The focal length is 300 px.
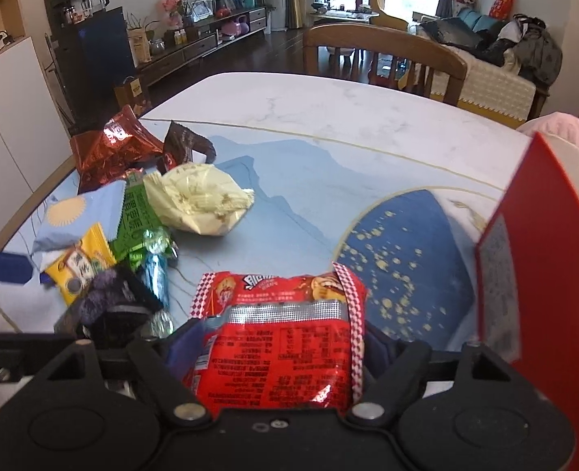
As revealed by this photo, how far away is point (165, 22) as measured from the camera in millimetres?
2217

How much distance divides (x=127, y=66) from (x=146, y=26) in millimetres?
740

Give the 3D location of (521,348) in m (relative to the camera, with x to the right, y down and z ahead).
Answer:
(0.112, 0.052, 0.106)

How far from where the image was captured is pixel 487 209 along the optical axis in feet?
0.766

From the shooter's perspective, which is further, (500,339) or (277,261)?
(277,261)

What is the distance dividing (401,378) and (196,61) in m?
3.314

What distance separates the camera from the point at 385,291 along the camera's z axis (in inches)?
7.18

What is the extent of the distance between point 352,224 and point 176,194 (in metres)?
0.125

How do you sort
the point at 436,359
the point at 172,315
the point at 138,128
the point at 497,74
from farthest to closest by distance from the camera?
the point at 497,74
the point at 138,128
the point at 172,315
the point at 436,359

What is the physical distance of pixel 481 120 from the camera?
35.7cm

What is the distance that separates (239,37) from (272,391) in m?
3.851

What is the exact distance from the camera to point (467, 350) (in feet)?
0.250

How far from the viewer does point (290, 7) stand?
3.547m

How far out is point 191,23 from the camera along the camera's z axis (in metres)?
2.361

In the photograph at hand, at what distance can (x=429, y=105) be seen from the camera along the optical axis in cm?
36.9

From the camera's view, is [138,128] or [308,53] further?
[308,53]

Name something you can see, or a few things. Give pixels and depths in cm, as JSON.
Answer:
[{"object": "red packet", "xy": [282, 326], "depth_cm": 11.8}, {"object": "red box", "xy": [538, 285], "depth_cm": 10.7}]

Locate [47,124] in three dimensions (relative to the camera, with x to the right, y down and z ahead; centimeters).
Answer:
(-144.7, -70.2, 130.1)
